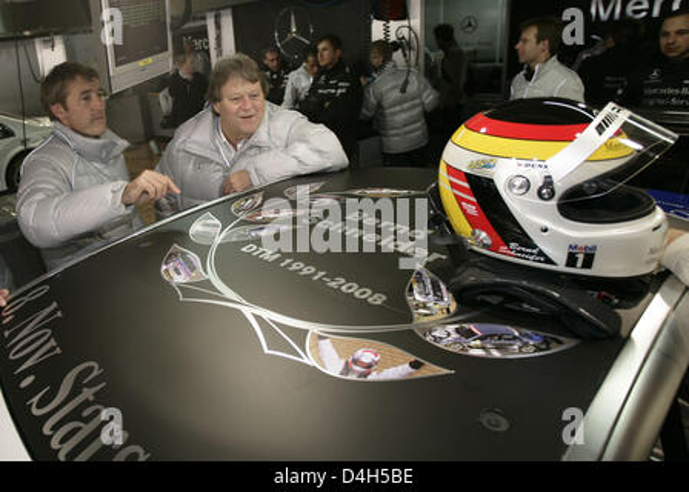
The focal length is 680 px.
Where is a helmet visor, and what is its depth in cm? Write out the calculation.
Position in the image: (603, 157)
Opposite edges: (531, 196), (662, 126)
Size in pixels = √((662 − 531)² + (196 − 126)²) = 149 px
Actual size ≈ 25.1 cm
Depth = focal length × actual size / size in pixels = 680 × 25.1 / 149 = 114.6 cm
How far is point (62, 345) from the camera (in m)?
1.16
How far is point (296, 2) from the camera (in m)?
3.06
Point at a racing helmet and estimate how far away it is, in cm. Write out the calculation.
Position in the image: (555, 188)
Opposite edges: (442, 163), (660, 209)
Size in pixels = √((660 − 442)² + (209 − 163)²) = 223 px
Actual size ≈ 38.6 cm
Depth = focal length × actual size / size in pixels = 680 × 38.6 / 223 = 117.7 cm
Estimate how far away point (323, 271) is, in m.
1.35
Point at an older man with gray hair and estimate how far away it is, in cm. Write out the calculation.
Position in the image: (242, 140)
Opposite edges: (157, 166), (325, 126)
Size in pixels = √((325 − 157)² + (166 − 126)²) = 173 px
Actual size ≈ 51.0 cm
Depth = focal length × actual size / size in pixels = 680 × 51.0 / 173 = 200.5 cm
